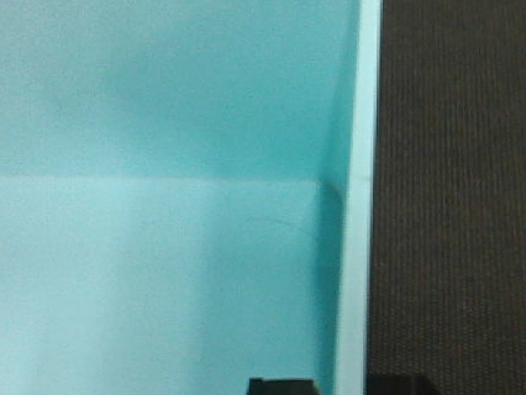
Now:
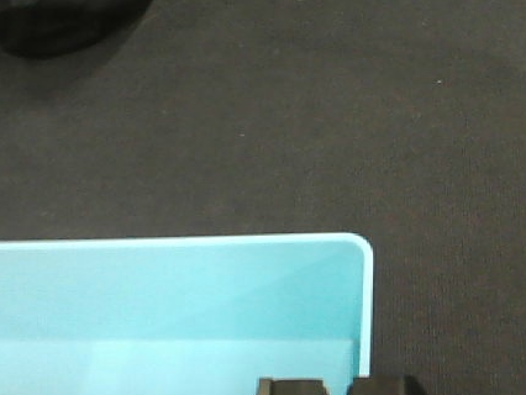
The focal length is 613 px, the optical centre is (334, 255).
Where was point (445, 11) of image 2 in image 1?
out of view
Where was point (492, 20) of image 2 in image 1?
out of view
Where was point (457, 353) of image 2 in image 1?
[521, 200]
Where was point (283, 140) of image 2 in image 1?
out of view
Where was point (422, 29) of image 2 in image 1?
out of view
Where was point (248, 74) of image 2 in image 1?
out of view
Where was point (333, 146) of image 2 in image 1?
out of view
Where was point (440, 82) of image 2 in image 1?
out of view
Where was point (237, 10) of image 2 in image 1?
out of view
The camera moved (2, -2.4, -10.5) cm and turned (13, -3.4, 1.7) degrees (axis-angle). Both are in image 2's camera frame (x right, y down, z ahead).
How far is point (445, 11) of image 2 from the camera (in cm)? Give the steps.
Same point in image 1: out of view, so can't triangulate
Depth ≈ 50.9 cm
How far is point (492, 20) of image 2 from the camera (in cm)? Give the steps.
Same point in image 1: out of view, so can't triangulate
Depth ≈ 49.3 cm
